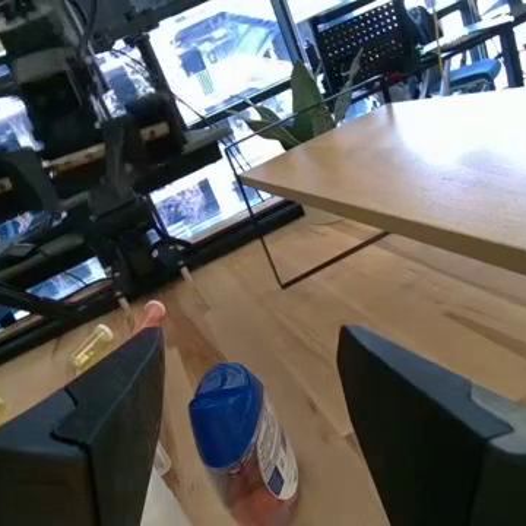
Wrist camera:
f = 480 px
In the camera picture, the jaws need to travel toward the bottle at (244, 447) by going down.
Along the gripper's pointing direction, the bottle at (244, 447) lies ahead of the fingertips by 109mm.
